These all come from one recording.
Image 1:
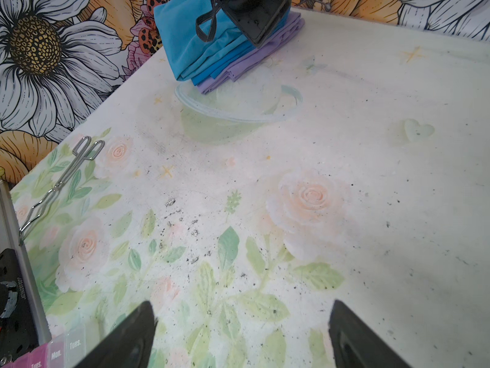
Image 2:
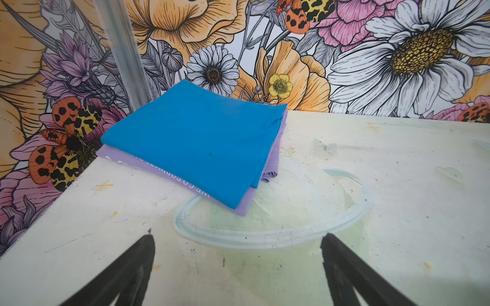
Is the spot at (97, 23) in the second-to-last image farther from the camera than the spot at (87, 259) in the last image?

yes

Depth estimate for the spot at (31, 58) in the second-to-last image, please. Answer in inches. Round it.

17 inches

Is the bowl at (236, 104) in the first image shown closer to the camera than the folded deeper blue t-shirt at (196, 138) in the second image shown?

no

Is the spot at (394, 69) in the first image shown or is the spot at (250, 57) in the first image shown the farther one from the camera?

the spot at (250, 57) in the first image shown

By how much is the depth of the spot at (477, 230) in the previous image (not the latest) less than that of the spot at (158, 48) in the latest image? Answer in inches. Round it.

7 inches

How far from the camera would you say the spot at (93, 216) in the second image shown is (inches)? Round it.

8 inches

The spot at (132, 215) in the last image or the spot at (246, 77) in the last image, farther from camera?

the spot at (246, 77) in the last image

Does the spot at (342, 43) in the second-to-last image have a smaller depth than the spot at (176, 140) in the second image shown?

no

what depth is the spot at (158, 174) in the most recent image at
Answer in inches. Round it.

10 inches

